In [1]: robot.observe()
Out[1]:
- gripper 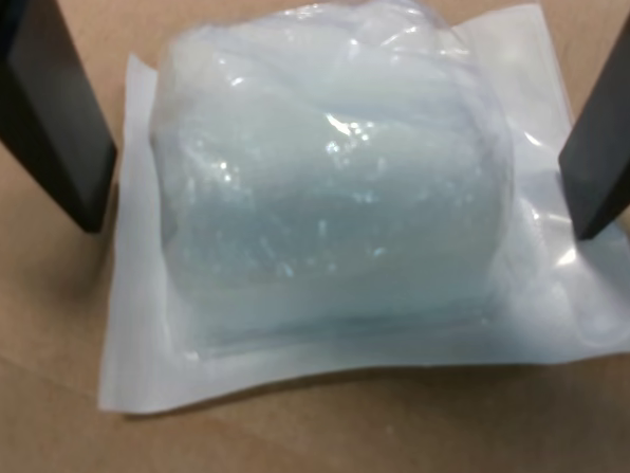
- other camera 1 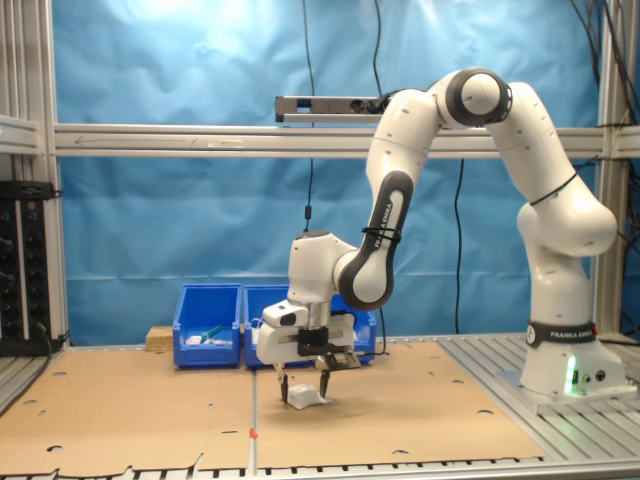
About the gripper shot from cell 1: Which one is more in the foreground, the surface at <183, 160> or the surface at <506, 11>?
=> The surface at <183, 160>.
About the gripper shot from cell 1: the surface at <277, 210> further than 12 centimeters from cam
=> Nope.
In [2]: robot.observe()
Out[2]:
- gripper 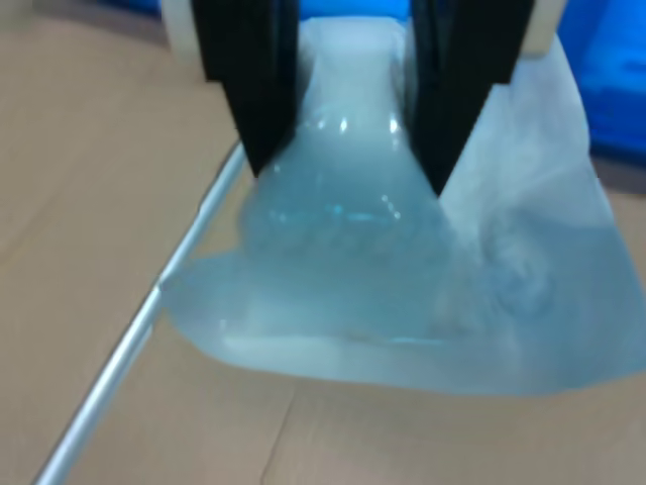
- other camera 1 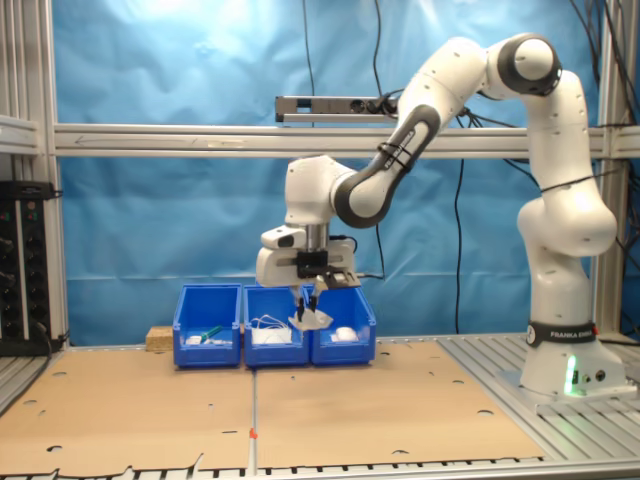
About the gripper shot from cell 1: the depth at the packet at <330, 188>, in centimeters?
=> 8.9 centimeters.
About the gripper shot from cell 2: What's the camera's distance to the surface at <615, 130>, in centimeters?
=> 30.3 centimeters.
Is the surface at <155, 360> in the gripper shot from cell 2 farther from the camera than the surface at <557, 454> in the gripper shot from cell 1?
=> Yep.
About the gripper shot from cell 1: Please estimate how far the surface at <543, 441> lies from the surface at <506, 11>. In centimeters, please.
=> 8.9 centimeters.
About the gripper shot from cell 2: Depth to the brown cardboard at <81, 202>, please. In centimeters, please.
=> 31.7 centimeters.
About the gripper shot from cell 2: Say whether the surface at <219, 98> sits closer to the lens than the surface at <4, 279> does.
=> Nope.
